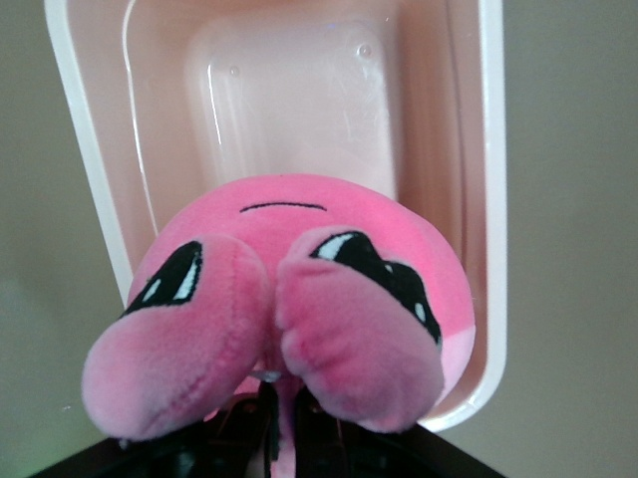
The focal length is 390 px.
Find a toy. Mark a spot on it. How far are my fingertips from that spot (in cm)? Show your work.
Where the fingertips would meet: at (296, 380), depth ≈ 16.4 cm
Toy: at (293, 281), depth ≈ 11.1 cm
Ahead = object depth - fingertip depth = 11.1 - 16.4 = -5.3 cm
Right of the fingertips ≈ 0.3 cm
Down from the fingertips ≈ -4.8 cm
Straight-line distance = √(ahead² + right² + down²) = √((-5.3)² + 0.3² + (-4.8)²) = 7.2 cm
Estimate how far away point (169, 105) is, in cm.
31.5
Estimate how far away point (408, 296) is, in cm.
11.1
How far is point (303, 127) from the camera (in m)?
0.352
